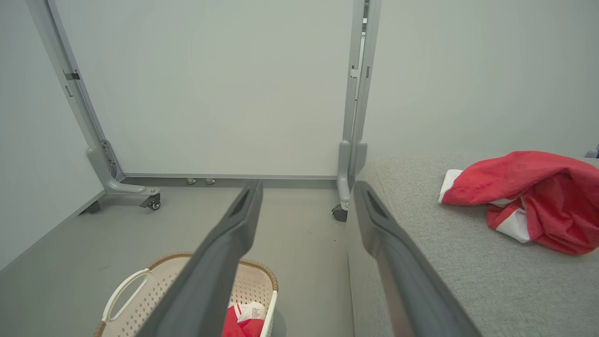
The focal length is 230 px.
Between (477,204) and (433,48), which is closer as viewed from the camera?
(477,204)

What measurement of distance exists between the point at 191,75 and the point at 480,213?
0.883 metres

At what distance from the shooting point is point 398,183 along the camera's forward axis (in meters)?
0.428

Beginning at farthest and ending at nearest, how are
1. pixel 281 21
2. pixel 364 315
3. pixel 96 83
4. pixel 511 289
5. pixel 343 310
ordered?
pixel 96 83, pixel 281 21, pixel 343 310, pixel 364 315, pixel 511 289

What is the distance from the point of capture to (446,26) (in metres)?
0.690

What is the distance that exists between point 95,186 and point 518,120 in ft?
5.190

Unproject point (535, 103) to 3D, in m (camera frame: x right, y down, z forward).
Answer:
(0.842, -0.230, 0.777)

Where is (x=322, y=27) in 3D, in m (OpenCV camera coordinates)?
(0.074, -0.443, 0.714)

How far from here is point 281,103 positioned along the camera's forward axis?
830 millimetres

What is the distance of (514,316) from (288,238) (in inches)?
24.34

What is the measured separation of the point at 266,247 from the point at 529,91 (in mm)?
1042

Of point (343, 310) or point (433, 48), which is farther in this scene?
point (433, 48)

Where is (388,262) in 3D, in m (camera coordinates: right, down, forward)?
(0.028, 0.030, 0.073)

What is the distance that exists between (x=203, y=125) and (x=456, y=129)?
3.121ft

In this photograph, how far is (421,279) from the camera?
0.208 feet

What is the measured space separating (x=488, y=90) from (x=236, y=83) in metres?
0.874

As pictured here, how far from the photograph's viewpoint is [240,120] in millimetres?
867

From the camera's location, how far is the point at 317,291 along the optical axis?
600mm

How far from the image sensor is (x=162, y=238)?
0.772 meters

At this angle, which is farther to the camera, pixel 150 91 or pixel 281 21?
pixel 150 91

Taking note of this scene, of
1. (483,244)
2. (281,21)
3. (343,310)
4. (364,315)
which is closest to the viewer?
(483,244)

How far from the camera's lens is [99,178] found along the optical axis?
84.8 centimetres

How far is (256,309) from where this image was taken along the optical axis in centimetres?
50.4
